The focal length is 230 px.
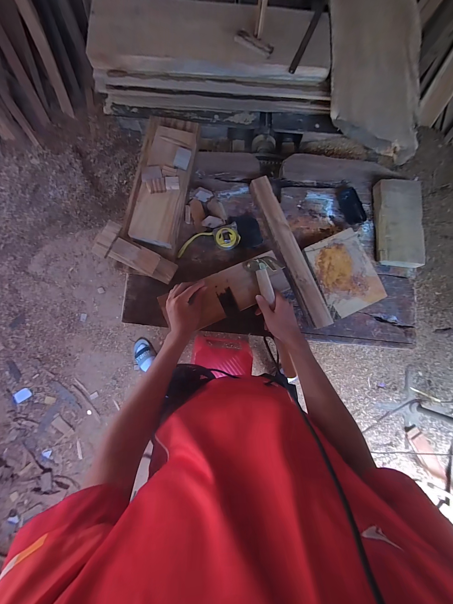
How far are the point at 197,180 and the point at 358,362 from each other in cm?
144.4

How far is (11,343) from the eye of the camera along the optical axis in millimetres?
1354

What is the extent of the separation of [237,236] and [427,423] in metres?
1.788

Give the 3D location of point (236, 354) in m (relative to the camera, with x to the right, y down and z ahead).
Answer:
(0.047, 0.235, 1.032)

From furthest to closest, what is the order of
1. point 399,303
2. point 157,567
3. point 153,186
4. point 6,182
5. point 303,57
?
1. point 6,182
2. point 303,57
3. point 399,303
4. point 153,186
5. point 157,567

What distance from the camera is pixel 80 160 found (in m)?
1.497

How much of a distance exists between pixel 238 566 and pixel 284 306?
0.435 meters

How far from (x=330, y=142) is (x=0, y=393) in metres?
2.065

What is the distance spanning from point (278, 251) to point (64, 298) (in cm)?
137.5

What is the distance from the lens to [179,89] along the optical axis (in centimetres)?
76.0

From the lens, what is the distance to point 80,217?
1464mm

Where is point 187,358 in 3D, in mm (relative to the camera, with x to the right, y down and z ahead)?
(-245, 353, 1433)

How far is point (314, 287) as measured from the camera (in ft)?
1.998

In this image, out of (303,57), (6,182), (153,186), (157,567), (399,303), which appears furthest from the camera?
(6,182)

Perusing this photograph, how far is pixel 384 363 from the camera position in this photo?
1.477 m

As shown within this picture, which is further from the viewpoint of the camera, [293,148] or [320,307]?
[293,148]

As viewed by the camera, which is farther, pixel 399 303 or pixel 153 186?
pixel 399 303

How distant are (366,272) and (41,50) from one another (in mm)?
2109

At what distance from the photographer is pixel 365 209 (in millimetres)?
695

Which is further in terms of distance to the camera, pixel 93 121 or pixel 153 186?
pixel 93 121

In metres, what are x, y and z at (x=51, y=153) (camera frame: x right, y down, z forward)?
(-1.134, -0.964, 1.494)

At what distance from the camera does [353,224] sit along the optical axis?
0.681 m

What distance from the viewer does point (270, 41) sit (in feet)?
2.402
